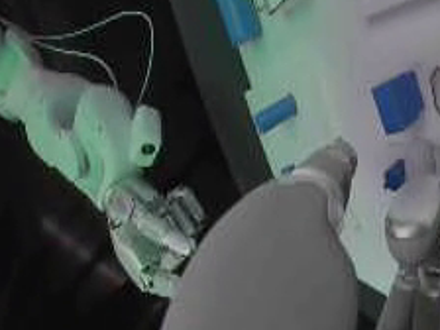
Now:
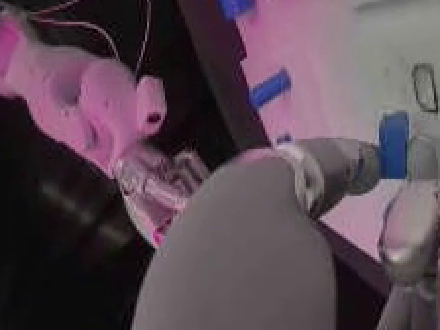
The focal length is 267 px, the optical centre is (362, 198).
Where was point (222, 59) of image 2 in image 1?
[225, 93]
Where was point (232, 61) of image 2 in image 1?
[235, 94]
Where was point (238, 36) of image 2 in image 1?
[242, 66]
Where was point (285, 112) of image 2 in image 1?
[290, 139]
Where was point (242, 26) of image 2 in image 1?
[246, 55]
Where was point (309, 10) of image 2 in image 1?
[318, 28]
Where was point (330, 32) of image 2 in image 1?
[341, 48]
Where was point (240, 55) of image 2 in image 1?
[243, 87]
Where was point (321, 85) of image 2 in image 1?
[330, 107]
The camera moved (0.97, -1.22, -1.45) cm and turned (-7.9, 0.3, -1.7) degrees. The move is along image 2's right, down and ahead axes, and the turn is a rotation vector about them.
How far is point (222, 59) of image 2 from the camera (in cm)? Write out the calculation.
Same point in image 1: (225, 93)
Lens distortion: too large to triangulate
Depth ≈ 37.5 cm
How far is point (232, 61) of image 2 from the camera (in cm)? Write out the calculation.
Same point in image 1: (235, 94)
Lens distortion: too large to triangulate
Depth ≈ 35.0 cm
